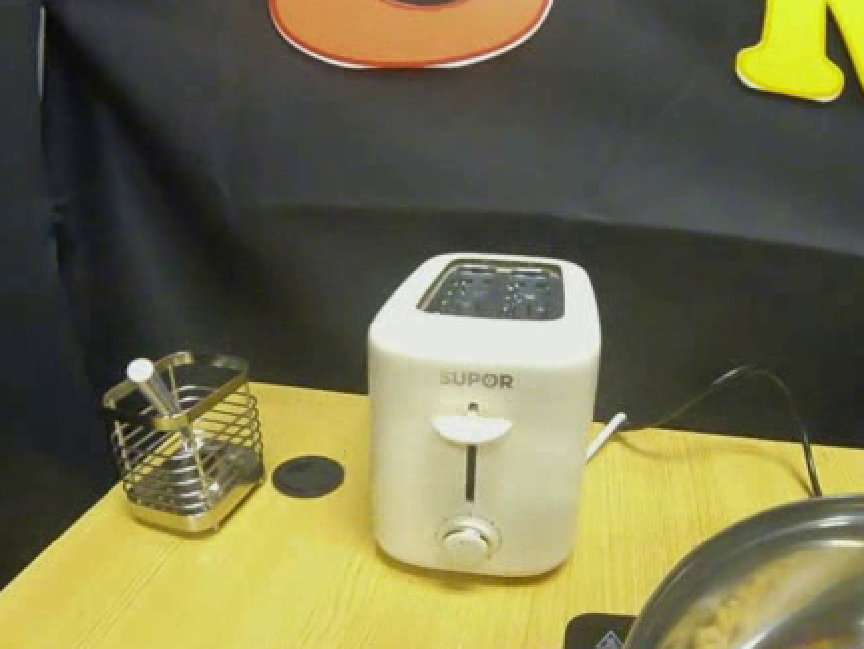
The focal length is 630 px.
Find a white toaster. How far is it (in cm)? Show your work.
Pixel: (484, 341)
Endpoints: (370, 406), (592, 422)
Size in the image = √((592 - 370)² + (422 - 406)²) = 223 px
Actual size ≈ 10.9 cm
Depth = focal length · actual size / size in the image = 630 · 10.9 / 223 = 30.8 cm
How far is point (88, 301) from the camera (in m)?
0.589
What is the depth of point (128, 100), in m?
0.503
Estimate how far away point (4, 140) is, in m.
0.446
